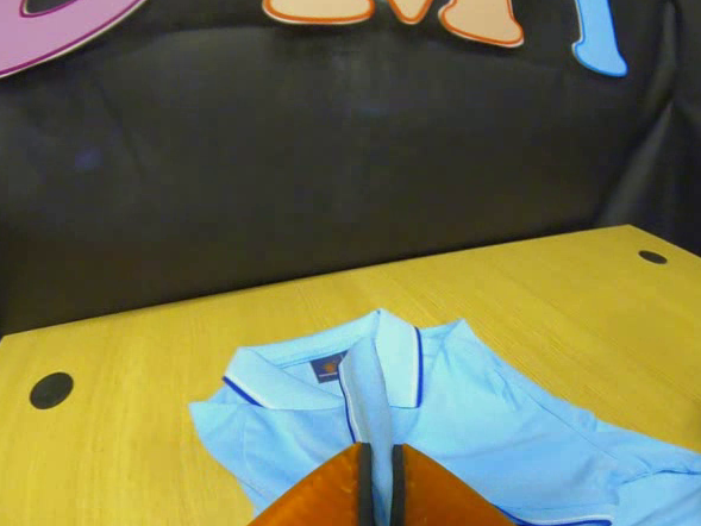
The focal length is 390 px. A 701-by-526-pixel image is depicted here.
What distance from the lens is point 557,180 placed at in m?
0.480

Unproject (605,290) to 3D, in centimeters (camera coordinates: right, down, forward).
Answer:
(28.6, 3.0, 36.0)

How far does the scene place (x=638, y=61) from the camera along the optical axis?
42.1 centimetres

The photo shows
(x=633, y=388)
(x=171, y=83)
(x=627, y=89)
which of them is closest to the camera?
(x=633, y=388)

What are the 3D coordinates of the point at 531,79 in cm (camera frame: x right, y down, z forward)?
(22.6, -28.3, 40.6)

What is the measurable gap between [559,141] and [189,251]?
49.8 cm

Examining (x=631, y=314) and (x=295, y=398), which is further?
(x=631, y=314)

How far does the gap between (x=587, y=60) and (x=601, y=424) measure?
1.794 feet

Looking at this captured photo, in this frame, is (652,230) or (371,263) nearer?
(371,263)

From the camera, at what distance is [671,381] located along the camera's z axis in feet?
0.718

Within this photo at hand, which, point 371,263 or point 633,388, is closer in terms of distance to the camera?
point 633,388

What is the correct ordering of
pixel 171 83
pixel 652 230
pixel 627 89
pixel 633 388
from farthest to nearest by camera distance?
1. pixel 652 230
2. pixel 627 89
3. pixel 171 83
4. pixel 633 388

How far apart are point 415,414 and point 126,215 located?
0.341m

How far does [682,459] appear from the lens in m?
0.138

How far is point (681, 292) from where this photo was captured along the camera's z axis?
347 mm

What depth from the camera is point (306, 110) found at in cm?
35.7

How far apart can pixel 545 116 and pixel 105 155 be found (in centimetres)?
52.5

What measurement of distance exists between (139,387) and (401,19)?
0.475 metres

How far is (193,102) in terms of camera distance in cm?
31.9

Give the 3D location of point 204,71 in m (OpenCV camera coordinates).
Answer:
(-0.145, -0.212, 0.307)

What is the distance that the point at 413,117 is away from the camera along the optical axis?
1.286ft

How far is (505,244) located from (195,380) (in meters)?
0.424

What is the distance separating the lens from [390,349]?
0.281 meters
